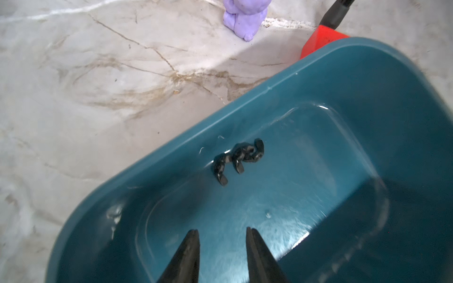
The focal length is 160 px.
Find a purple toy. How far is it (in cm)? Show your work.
Pixel: (244, 16)
Endpoints: (223, 20), (262, 20)
Size in the image = 262 − 223 = 39 px
Real size ≈ 3.8 cm
Depth = focal length × real size / size in the image = 160 × 3.8 / 39 = 15.6 cm
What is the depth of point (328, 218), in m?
0.14
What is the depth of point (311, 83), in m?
0.12
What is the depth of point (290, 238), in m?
0.14
